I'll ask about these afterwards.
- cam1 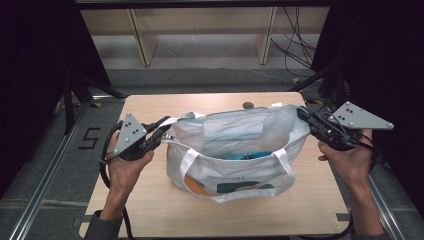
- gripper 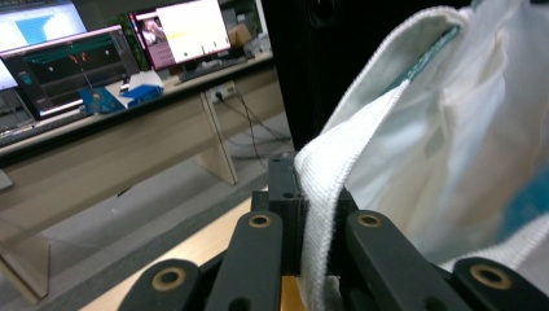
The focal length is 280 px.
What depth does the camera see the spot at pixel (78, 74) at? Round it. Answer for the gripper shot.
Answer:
Roughly 1.9 m.
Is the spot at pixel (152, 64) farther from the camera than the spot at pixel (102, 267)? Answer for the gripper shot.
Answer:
yes
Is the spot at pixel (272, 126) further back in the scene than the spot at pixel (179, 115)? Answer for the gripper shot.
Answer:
yes
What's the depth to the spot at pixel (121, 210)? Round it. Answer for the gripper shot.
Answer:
2.0 m, roughly.
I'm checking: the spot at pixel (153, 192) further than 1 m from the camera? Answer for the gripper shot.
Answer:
yes
